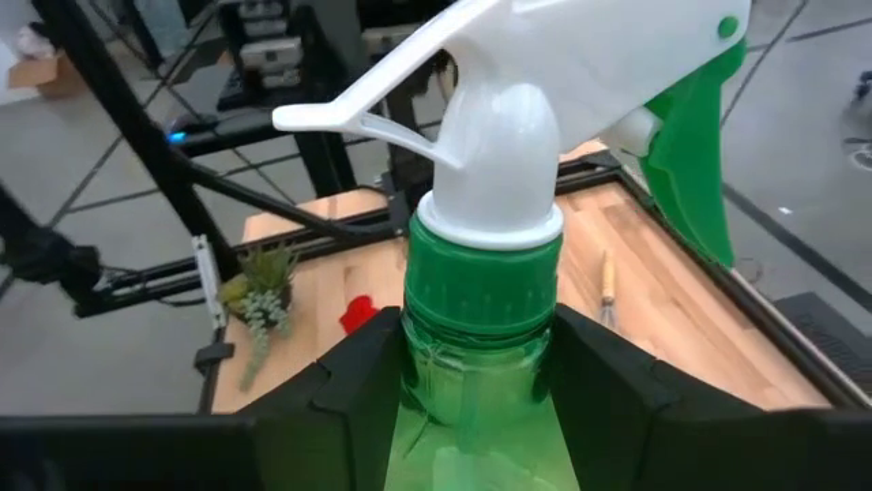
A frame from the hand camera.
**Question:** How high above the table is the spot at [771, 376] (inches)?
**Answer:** 0.0

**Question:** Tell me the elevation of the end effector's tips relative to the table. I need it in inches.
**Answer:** 16.7

